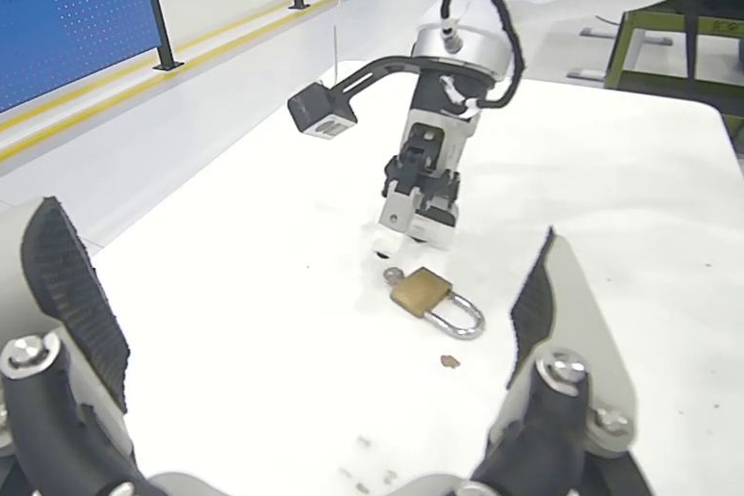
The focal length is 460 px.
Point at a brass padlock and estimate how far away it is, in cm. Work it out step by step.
Pixel: (422, 291)
Opposite edges: (384, 272), (483, 327)
Apparent size = √((483 - 384)² + (327 - 272)²) = 113 px
True size ≈ 9.4 cm
Distance from the camera = focal length × true size / apparent size = 460 × 9.4 / 113 = 38.3 cm
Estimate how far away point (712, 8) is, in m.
1.43
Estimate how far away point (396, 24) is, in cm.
318.9
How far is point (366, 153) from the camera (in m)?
0.58
